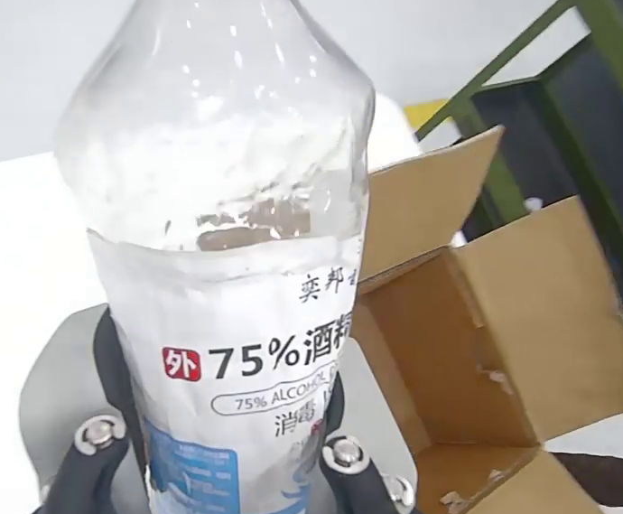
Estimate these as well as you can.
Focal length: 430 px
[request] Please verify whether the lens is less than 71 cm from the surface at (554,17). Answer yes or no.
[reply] no
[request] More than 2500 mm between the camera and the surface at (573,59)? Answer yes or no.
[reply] no
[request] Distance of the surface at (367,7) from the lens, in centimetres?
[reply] 191.3 cm
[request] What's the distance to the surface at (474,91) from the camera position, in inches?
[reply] 45.1 in
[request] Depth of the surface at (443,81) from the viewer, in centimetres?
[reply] 197.0 cm
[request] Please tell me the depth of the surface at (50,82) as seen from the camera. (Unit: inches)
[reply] 45.3 in
